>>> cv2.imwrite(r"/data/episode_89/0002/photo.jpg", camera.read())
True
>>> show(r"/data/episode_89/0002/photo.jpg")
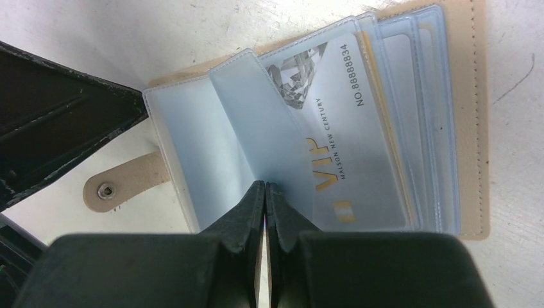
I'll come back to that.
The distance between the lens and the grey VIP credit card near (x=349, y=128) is 122 mm.
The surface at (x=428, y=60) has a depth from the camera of 106 mm.
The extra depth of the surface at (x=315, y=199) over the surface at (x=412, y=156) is 21 mm.
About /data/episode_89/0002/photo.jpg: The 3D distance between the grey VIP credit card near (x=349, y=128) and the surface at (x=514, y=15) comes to 69 mm.
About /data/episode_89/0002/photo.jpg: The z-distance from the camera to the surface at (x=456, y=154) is 117 mm.
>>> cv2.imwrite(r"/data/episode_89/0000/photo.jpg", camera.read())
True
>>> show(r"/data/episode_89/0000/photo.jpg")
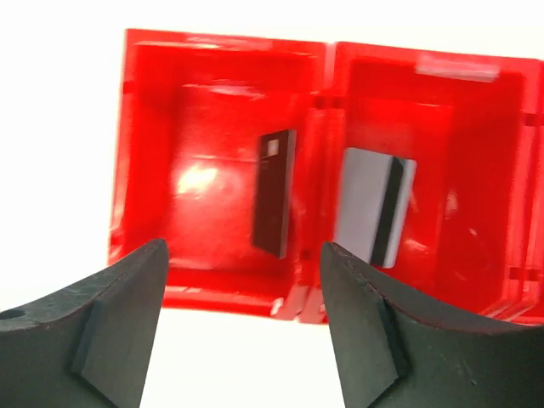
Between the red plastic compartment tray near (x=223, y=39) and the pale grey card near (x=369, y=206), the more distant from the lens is the pale grey card.
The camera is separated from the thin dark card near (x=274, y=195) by 259 mm.
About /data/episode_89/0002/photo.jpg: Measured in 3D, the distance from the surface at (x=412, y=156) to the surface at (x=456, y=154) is 19 mm.
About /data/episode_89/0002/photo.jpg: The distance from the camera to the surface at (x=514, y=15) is 97 mm.
